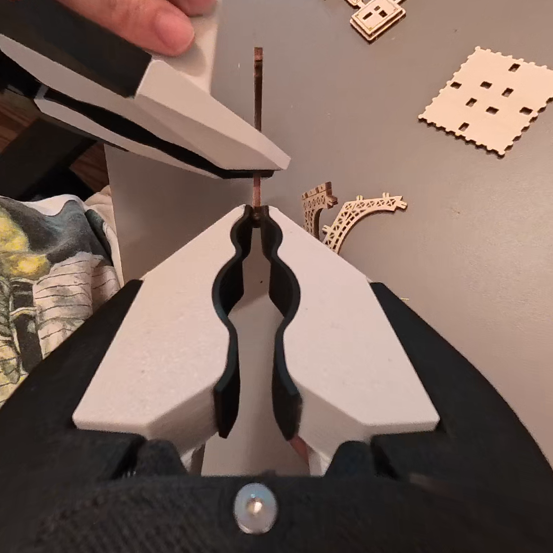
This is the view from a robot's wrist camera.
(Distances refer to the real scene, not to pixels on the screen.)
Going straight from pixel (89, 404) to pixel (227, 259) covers 48 mm.
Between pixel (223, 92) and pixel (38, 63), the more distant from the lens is pixel (223, 92).
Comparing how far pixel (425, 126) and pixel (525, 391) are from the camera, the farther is pixel (425, 126).
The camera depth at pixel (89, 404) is 67 mm.
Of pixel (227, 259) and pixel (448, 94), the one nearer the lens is pixel (227, 259).
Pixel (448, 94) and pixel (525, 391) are 144 mm apart.
